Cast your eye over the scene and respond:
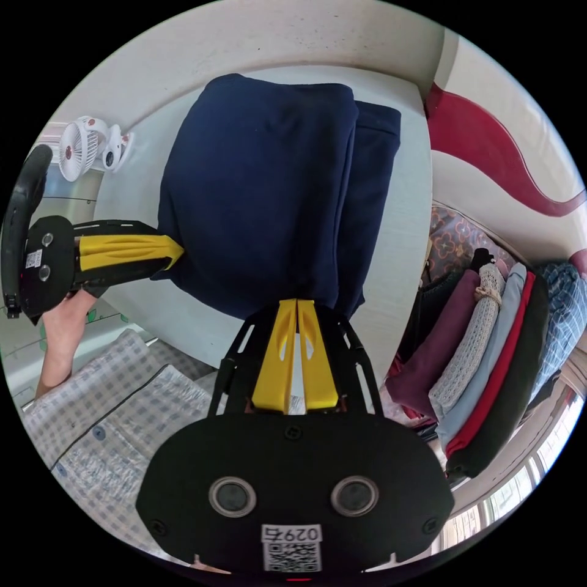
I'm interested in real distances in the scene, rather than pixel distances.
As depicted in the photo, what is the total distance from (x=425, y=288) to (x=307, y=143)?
0.382 metres

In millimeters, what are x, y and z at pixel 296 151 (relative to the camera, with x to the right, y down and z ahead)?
(2, -155, 143)

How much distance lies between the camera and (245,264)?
18.0 cm

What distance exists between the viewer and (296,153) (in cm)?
14.4

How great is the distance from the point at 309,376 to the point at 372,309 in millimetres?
150

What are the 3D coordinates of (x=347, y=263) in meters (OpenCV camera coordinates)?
(0.054, -0.035, 0.167)

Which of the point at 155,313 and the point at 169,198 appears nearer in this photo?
the point at 169,198

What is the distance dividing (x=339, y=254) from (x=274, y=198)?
8.9cm

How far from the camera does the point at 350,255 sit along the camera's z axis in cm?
16.5

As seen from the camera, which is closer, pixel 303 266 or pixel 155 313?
pixel 303 266

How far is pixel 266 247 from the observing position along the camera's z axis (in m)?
0.173

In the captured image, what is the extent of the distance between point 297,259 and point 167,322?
10.37 inches

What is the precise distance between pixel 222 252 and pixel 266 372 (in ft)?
0.506

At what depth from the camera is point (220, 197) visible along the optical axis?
0.547 feet

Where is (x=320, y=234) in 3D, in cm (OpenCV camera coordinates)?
(2.4, -6.0, 15.4)

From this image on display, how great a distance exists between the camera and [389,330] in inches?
7.48

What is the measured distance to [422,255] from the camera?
0.167 m

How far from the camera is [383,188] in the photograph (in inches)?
5.60

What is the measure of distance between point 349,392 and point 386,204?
19.8 centimetres

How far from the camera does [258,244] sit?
174mm
